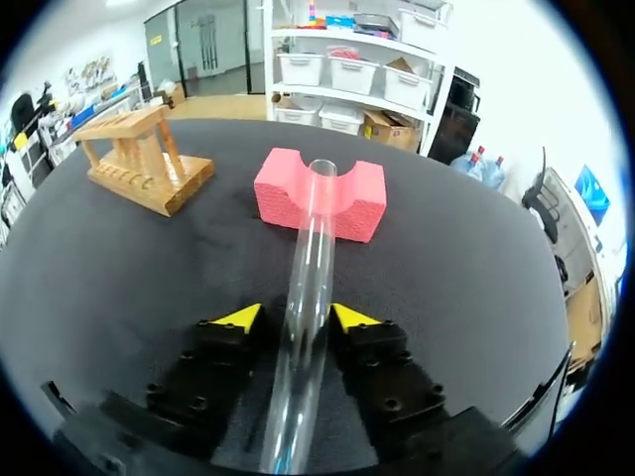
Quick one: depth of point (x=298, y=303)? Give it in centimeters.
approximately 9.7 centimetres
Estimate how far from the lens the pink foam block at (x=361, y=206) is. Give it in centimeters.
approximately 12.0 centimetres
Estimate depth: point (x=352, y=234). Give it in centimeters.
approximately 13.9 centimetres
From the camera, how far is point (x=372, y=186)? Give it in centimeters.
approximately 12.2 centimetres
